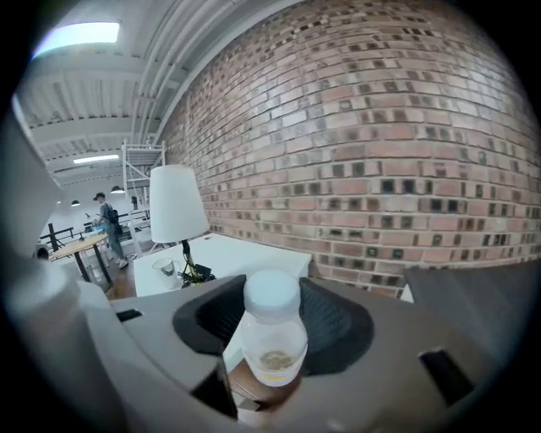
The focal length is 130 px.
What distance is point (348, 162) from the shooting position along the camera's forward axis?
1.281 feet

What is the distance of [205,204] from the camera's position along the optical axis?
0.981 m

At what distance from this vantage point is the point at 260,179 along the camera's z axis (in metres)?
0.620

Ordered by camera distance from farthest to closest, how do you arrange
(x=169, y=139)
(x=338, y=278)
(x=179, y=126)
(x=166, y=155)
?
(x=166, y=155), (x=169, y=139), (x=179, y=126), (x=338, y=278)

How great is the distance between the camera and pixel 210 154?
2.718ft

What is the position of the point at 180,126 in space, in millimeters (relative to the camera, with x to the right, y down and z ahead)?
(-1038, -998, 1096)

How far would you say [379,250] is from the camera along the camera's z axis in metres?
0.377

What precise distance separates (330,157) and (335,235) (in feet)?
0.979

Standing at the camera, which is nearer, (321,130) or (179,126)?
(321,130)

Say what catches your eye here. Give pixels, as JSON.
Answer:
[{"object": "bottle", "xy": [273, 338]}]

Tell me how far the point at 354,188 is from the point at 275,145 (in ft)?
1.228

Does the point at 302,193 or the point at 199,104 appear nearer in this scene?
the point at 302,193

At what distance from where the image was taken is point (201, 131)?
851 mm

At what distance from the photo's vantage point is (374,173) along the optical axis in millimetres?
350

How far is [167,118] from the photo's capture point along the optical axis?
4.555ft

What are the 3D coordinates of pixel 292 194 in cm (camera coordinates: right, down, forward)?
(8.9, -8.2, 54.2)

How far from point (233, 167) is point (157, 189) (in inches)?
20.89

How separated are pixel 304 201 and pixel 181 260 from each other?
667 millimetres
